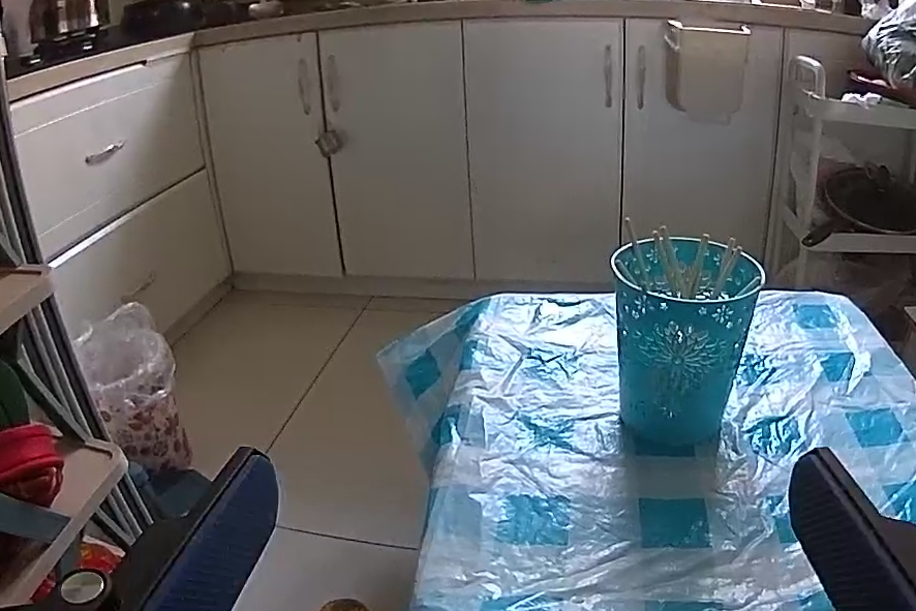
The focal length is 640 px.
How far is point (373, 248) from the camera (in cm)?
165.5
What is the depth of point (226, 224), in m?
1.66
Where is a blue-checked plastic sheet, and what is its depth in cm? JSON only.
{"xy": [587, 561], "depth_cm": 43.6}
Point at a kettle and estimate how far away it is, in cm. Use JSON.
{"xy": [70, 1], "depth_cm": 119.7}
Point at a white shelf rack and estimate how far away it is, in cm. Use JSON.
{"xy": [812, 109], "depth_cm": 114.1}
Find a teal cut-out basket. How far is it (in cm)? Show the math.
Position in the image: (679, 346)
Opposite edges: (617, 339), (743, 348)
Size in pixels = sqrt((743 - 617)^2 + (348 - 339)^2) = 126 px
True size ≈ 10.8 cm
Depth = focal length * true size / size in pixels = 640 * 10.8 / 126 = 54.9 cm
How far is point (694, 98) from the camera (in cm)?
129.6
